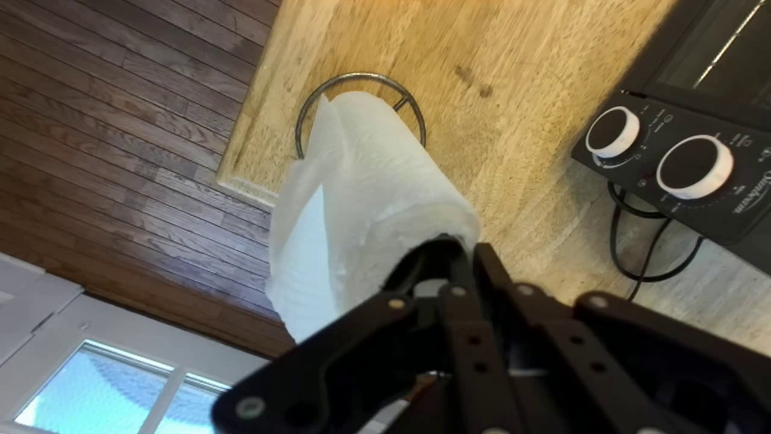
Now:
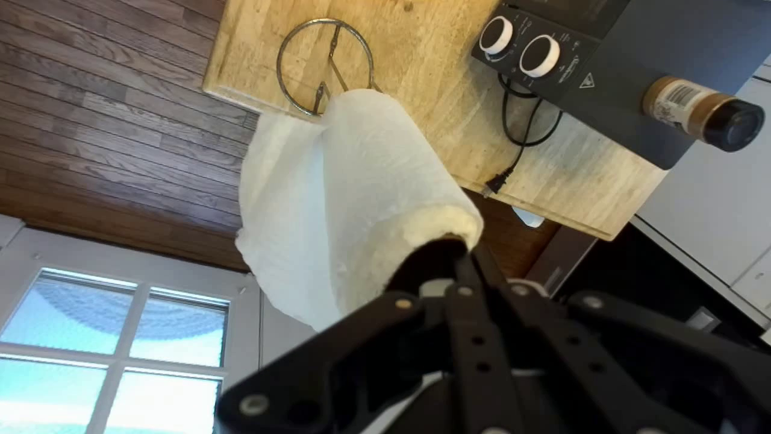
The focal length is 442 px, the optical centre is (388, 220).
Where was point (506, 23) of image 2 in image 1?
[629, 116]
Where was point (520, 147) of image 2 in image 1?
[635, 282]
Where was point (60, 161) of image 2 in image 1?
[125, 232]
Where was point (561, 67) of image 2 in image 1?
[738, 188]
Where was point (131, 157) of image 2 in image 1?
[192, 233]
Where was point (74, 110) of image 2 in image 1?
[146, 184]
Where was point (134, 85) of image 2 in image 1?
[204, 163]
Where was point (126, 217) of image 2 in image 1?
[178, 293]
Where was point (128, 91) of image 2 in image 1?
[198, 169]
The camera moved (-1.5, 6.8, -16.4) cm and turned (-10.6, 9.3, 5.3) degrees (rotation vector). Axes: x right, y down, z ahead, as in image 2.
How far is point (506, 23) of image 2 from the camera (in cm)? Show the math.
Same point in image 1: (629, 116)
Lens distortion: small
Corrected for the turn = (629, 116) rotated by (10.6, -9.3, -5.3) degrees = (541, 17)
Disparity in x = 541 - 506 = 35 px
Pixels from centre = 541 - 388 = 153 px
Depth = (focal length · move right - pixels from centre · move ahead) / disparity = (442 · (-1.5) - 153 · (-16.4)) / 35 = (-663 - (-2509.2)) / 35 = 1846.2 / 35 = 52.7 cm
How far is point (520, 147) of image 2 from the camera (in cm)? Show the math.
Same point in image 1: (635, 282)
Lens distortion: small
Corrected for the turn = (635, 282) rotated by (10.6, -9.3, -5.3) degrees = (548, 180)
Disparity in y = 180 - 147 = 33 px
Pixels from centre = 180 - 220 = -40 px
Depth = (focal length · move down - pixels from centre · move ahead) / disparity = (442 · 6.8 - (-40) · (-16.4)) / 33 = (3005.6 - 656) / 33 = 2349.6 / 33 = 71.2 cm
